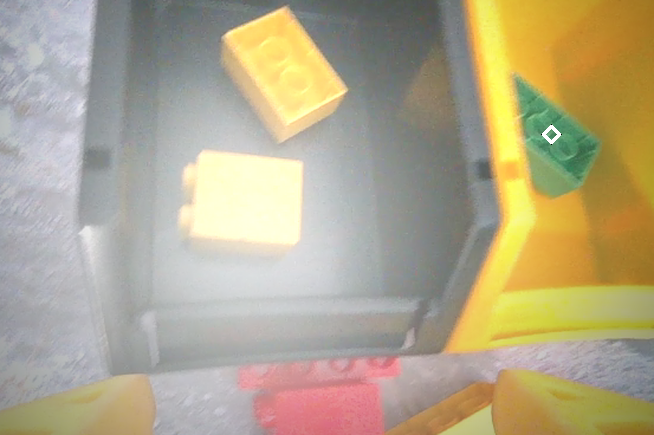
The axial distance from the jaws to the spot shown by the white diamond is 16.6 cm.
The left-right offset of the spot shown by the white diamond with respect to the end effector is 11.9 cm right.
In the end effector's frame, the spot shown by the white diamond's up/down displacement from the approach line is 1.1 cm up.
